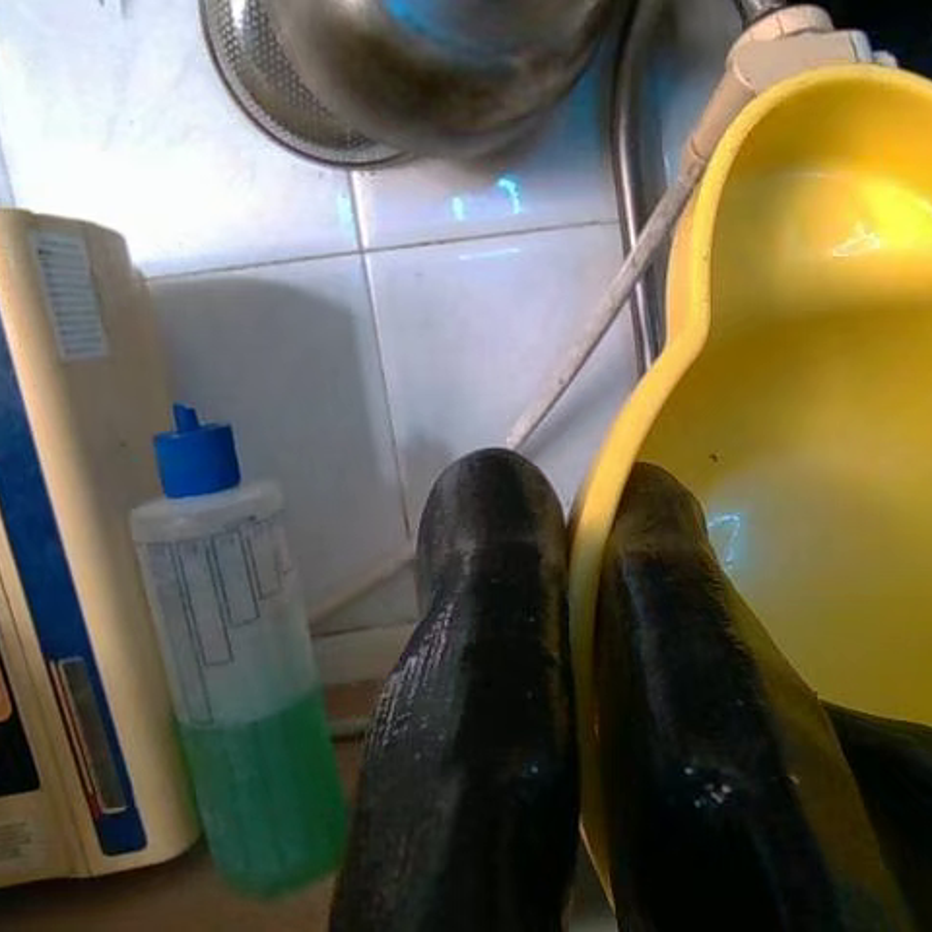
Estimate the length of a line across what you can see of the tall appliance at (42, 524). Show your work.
Physical size ≈ 26.5 cm
Edges: (42, 214), (42, 878)
Size in the image = 878 − 214 = 664 px
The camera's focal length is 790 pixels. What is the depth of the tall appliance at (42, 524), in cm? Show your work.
Depth = focal length × physical size / size in the image = 790 × 26.5 / 664 = 31.5 cm
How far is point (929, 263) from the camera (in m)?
0.12
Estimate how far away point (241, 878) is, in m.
0.33
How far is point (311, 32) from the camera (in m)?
0.38
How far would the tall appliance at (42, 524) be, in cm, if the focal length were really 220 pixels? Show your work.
Depth = focal length × physical size / size in the image = 220 × 26.5 / 664 = 8.8 cm
